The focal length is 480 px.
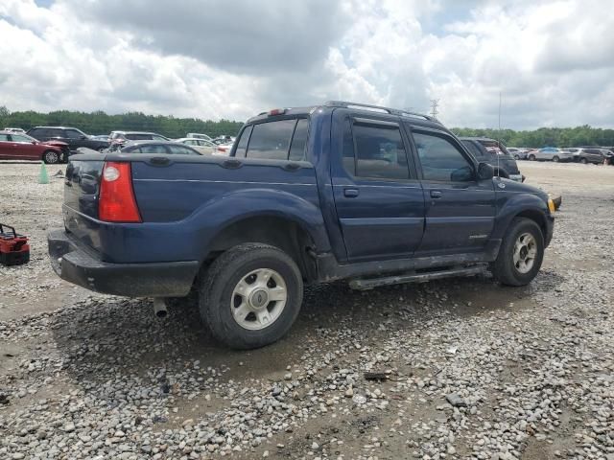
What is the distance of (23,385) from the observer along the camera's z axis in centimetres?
322

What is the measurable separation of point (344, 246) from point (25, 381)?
2584 millimetres

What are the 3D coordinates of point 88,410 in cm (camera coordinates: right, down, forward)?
(-135, 112, 295)

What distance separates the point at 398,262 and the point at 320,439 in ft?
7.04

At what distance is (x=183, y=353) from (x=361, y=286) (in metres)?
1.59

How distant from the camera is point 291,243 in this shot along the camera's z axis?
13.4ft

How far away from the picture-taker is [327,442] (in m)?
2.72

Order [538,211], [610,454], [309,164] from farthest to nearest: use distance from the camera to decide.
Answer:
[538,211]
[309,164]
[610,454]

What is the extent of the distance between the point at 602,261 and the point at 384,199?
4.60 m

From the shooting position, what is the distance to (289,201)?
374cm

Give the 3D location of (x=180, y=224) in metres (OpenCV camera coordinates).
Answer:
(-0.88, -0.04, 3.32)

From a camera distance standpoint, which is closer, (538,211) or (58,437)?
(58,437)

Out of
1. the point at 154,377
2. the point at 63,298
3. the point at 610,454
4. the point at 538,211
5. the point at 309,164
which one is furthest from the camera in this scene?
the point at 538,211

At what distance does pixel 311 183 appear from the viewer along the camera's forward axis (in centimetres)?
394

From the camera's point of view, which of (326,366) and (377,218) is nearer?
(326,366)

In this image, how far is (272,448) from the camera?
2.66 m

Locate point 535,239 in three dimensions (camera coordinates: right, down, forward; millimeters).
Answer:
(2728, 109, 5676)

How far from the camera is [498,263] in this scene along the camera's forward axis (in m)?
5.43

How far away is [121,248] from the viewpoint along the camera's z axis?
10.5ft

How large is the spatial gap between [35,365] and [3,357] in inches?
13.0

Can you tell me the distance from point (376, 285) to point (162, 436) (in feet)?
7.30

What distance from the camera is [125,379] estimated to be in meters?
3.31

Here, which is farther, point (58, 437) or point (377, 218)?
point (377, 218)
